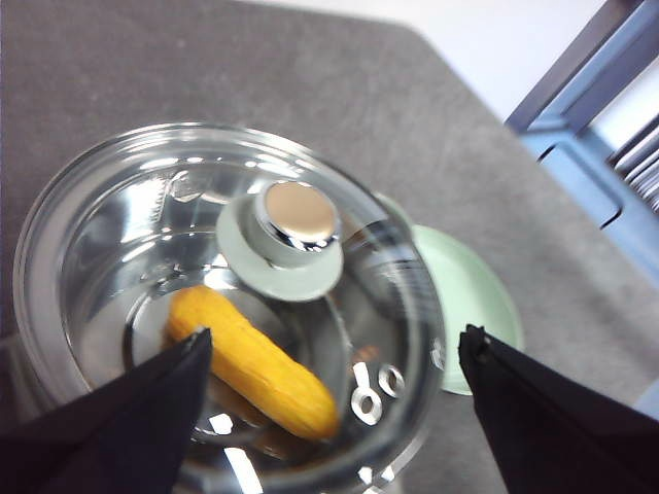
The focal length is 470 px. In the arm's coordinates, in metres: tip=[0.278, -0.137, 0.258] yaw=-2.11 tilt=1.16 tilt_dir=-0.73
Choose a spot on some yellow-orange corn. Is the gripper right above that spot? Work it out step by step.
Yellow-orange corn: pixel (252, 360)
Where the gripper would land: (236, 469)
Offset right in the image ≈ 0.009 m
Offset up in the image ≈ 0.078 m
Image right, in the arm's axes = (cos(yaw), sin(yaw)) = (cos(-2.11), sin(-2.11)) = (-0.513, -0.858)
Image up, in the arm's axes = (-sin(yaw), cos(yaw)) = (0.858, -0.513)
Move = offset right × image right + offset up × image up = 0.009 × (-0.513, -0.858) + 0.078 × (0.858, -0.513) = (0.062, -0.048) m
Target = tip + move = (0.278, -0.137) + (0.062, -0.048) = (0.340, -0.185) m
Length of the move = √(0.062² + (-0.048)²) = 0.078 m
Lined up (within 0.02 m)? 0.078 ≥ 0.02, so no
